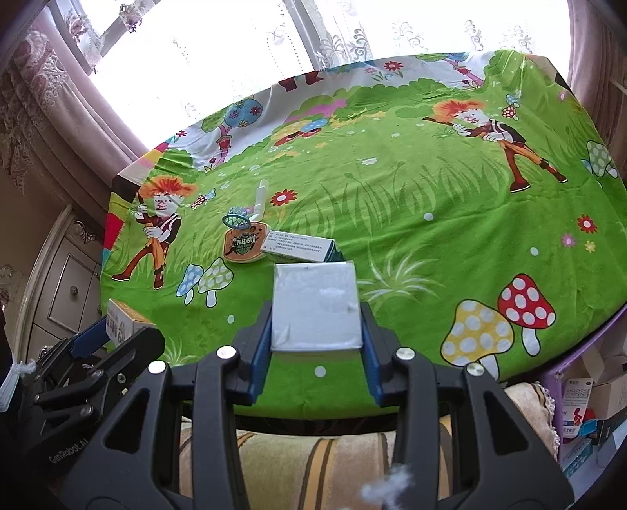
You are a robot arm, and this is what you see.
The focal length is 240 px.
(1) For a two-finger grasp, how wide is the plain white box at [316, 306]? [cm] A rough figure will do. Number only.
Solution: 4
(2) Distance of the silver box at [125, 320] from the lens? [cm] A rough figure will do. Number only.
Solution: 11
(3) The silver box at [125, 320] from the plain white box at [316, 306], distance? [cm] A rough figure will do. Number only.
Solution: 12
